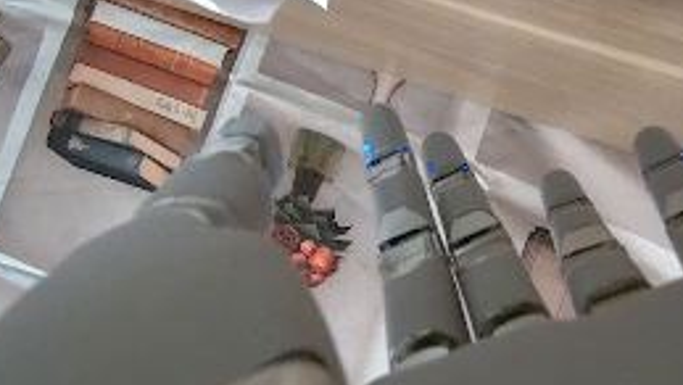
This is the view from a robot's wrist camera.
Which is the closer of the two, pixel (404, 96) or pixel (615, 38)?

pixel (615, 38)

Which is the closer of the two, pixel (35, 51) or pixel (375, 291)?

pixel (375, 291)

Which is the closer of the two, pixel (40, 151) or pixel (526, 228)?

pixel (526, 228)

